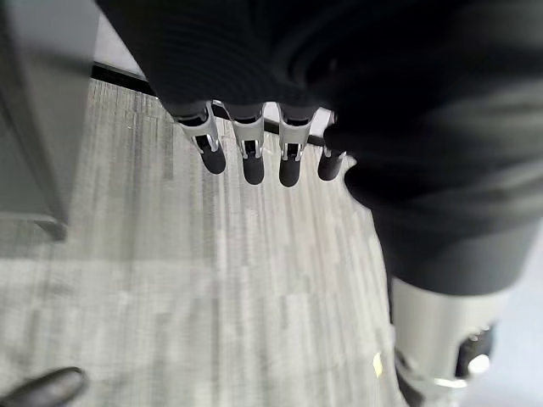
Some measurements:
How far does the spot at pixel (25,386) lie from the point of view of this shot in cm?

41.7

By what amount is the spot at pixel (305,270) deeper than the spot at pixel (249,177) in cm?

59.8

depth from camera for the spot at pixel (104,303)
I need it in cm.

50.2

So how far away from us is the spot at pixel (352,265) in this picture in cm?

87.5

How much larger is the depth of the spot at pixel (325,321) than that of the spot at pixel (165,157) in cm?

12.3

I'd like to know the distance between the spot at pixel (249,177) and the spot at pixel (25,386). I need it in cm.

53.6

